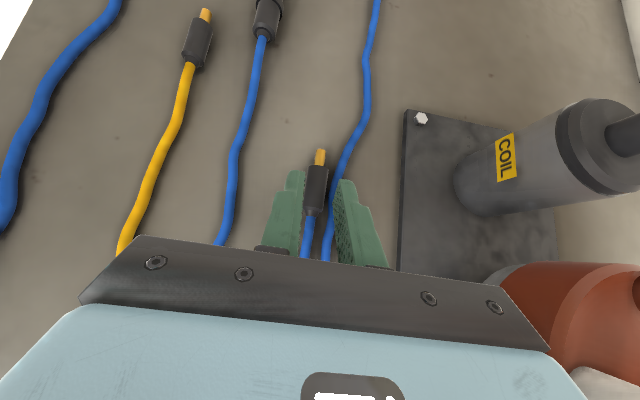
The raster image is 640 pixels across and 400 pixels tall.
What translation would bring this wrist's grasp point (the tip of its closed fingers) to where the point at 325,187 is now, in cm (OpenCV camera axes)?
(0.5, -0.1, 1.9)

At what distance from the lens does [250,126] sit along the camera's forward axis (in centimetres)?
18.5

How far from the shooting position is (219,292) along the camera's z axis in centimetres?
5.2

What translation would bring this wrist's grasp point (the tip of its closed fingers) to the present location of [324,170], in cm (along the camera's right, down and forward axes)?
(0.4, -1.4, 1.9)

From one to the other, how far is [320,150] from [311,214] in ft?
0.167

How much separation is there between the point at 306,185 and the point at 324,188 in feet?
0.045

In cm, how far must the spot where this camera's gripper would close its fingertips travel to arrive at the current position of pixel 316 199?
1.4

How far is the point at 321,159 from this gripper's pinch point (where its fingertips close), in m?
0.033

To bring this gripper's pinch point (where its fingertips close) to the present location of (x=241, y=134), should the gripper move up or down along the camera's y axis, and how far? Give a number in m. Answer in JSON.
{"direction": "up", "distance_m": 0.042}

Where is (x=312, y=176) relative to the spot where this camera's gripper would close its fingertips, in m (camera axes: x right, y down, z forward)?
(-0.005, -0.009, 0.016)

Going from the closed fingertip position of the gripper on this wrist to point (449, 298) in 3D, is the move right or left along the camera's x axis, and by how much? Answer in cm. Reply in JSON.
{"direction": "right", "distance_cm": 3.7}

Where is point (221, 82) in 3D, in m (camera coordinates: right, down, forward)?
(-0.082, -0.097, 0.189)

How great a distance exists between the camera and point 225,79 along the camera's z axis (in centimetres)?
19.1

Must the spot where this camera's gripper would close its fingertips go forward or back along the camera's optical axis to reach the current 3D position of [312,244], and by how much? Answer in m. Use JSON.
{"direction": "forward", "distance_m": 0.021}

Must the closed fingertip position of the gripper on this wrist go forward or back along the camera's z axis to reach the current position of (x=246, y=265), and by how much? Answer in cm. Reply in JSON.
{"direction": "back", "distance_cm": 9.3}

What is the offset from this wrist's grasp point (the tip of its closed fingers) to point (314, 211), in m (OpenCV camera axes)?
(-0.004, 0.016, 0.013)

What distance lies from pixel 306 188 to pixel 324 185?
0.045ft

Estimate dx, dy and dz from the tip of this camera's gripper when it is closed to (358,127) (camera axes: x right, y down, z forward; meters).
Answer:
(0.033, -0.053, 0.041)

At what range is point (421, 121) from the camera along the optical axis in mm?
197

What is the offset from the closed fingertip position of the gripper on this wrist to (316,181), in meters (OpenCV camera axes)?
(-0.002, -0.006, 0.015)
